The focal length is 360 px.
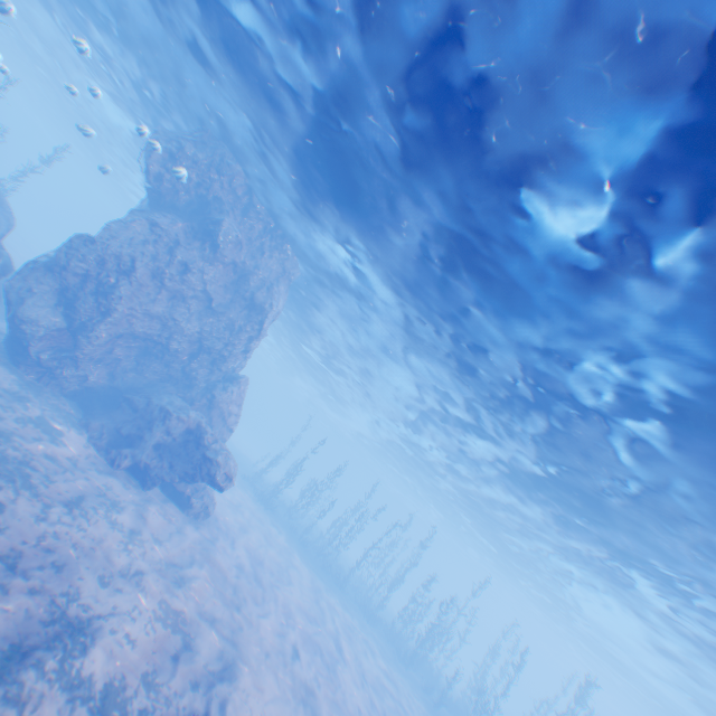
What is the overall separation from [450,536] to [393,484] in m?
13.1

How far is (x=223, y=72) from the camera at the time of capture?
1325 cm

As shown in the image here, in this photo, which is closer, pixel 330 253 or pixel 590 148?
pixel 590 148

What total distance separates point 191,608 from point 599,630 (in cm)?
3917

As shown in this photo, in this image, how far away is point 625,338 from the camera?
8.98 m

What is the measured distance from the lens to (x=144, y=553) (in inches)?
420

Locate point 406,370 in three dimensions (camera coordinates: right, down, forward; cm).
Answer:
(290, 77, 2133)

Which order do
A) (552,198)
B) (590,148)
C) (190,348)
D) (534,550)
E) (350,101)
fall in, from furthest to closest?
(534,550), (190,348), (350,101), (552,198), (590,148)

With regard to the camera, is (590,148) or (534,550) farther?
(534,550)

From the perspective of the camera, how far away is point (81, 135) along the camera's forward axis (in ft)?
143

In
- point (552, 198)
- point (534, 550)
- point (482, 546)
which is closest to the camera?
point (552, 198)

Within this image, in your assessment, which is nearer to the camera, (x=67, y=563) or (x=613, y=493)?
(x=67, y=563)

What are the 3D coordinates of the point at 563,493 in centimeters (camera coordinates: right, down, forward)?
(1026, 679, 1789)

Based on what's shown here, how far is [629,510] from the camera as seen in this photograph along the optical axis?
47.9 ft

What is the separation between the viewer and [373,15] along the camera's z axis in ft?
25.6

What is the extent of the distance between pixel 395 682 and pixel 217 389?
19.3m

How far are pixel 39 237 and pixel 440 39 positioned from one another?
67286 mm

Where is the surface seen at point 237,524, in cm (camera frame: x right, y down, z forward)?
(-676, 933, 2011)

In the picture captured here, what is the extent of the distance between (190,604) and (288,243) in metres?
16.8

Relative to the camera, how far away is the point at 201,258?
1697 centimetres

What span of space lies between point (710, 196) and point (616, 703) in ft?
293

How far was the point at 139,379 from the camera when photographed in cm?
1700

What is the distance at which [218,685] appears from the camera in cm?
876
